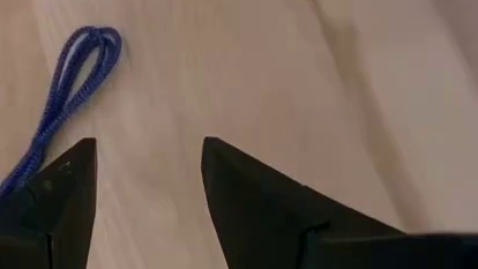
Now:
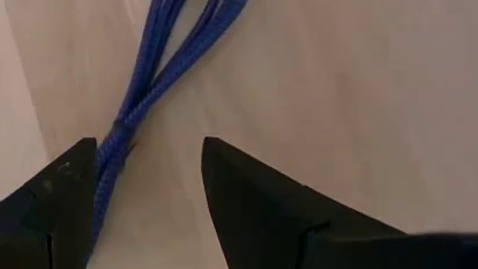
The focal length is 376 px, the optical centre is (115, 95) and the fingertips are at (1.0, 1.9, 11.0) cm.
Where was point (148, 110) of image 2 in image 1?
[56, 132]
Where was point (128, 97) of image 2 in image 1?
[42, 122]
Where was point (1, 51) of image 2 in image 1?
out of view
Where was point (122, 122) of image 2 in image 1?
[36, 141]
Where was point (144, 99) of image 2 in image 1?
[53, 123]
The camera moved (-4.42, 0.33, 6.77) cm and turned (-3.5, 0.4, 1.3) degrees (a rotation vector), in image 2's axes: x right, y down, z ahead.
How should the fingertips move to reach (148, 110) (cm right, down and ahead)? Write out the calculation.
Match in image 1: (56, 132)
Lens distortion: small
With the camera's turn undone = (56, 132) rotated by (3.5, -0.4, -1.3) degrees = (54, 110)
Shift in x = 54 − 148 = -94 px
Pixels from centre = 54 − 115 = -61 px
Depth = (focal length × move right − pixels from centre × move ahead) ÷ shift = (376 × (-4.42) − (-61) × 6.77) ÷ (-94) = (-1661.92 − (-412.97)) ÷ (-94) = -1248.95 ÷ (-94) = 13.3 cm
Right of the camera = (x − centre x) × depth ÷ focal length = (148 − 115) × 13.3 ÷ 376 = 1.2 cm
Down from the camera = (y − centre y) × depth ÷ focal length = (110 − 95) × 13.3 ÷ 376 = 0.5 cm
Offset = (right, down, depth) − fingertips = (1.2, 0.5, 13.3) − (1.0, 1.9, 11.0) = (0.2, -1.4, 2.3) cm
Between the fingers? no
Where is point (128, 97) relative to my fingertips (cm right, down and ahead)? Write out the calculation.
Match in image 1: (42, 122)
Lens distortion: small
With the camera's turn undone = (42, 122) rotated by (3.5, -0.4, -1.3) degrees = (40, 101)
Shift in x = 40 − 128 = -88 px
Pixels from centre = 40 − 115 = -75 px
Depth = (focal length × move right − pixels from centre × move ahead) ÷ shift = (376 × (-4.42) − (-75) × 6.77) ÷ (-88) = (-1661.92 − (-507.75)) ÷ (-88) = -1154.17 ÷ (-88) = 13.1 cm
Right of the camera = (x − centre x) × depth ÷ focal length = (128 − 115) × 13.1 ÷ 376 = 0.5 cm
Down from the camera = (y − centre y) × depth ÷ focal length = (97 − 95) × 13.1 ÷ 376 = 0.1 cm
Offset = (right, down, depth) − fingertips = (0.5, 0.1, 13.1) − (1.0, 1.9, 11.0) = (-0.5, -1.8, 2.1) cm
Between the fingers? no
